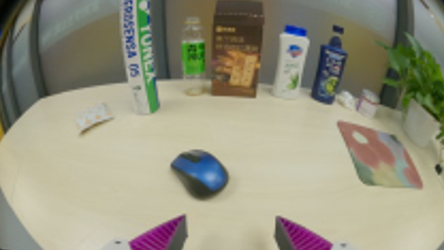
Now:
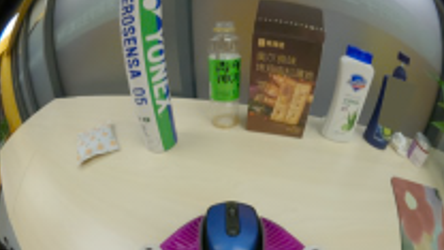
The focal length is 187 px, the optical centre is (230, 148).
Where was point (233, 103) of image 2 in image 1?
[201, 78]
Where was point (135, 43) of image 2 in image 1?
[133, 33]
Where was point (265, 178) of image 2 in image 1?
[228, 121]
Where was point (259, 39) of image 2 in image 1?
[217, 27]
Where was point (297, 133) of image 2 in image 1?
[252, 94]
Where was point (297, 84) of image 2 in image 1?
[247, 56]
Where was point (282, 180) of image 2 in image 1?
[240, 122]
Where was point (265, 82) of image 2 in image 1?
[223, 56]
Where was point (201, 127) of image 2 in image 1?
[177, 96]
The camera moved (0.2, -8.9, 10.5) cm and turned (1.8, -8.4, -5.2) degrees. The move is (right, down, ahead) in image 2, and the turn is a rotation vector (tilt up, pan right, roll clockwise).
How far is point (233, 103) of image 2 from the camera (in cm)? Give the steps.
In image 1: (201, 78)
Lens distortion: too large to triangulate
Depth ≈ 35.4 cm
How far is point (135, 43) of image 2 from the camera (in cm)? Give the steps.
In image 1: (133, 33)
Lens distortion: too large to triangulate
Depth ≈ 20.0 cm
